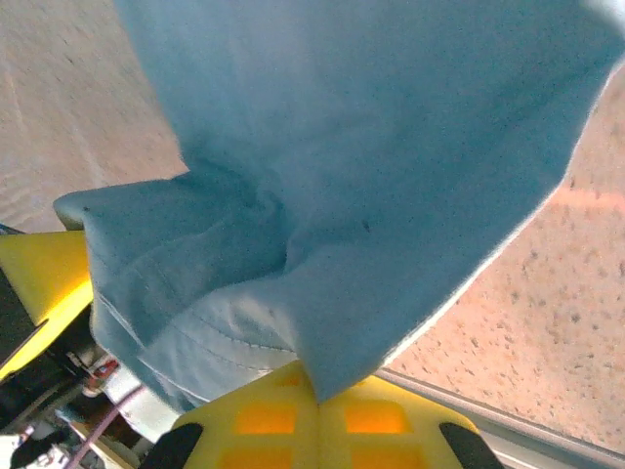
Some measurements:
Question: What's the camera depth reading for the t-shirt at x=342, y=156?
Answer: 6.3 inches

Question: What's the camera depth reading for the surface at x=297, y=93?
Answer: 6.3 inches

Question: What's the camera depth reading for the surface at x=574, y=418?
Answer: 7.3 inches

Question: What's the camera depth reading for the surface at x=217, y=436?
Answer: 2.3 inches

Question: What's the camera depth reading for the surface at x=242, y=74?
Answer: 6.7 inches

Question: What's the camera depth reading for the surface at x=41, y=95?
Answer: 10.8 inches

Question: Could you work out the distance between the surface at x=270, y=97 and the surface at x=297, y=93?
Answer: 0.6 inches

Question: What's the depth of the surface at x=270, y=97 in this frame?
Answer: 6.6 inches

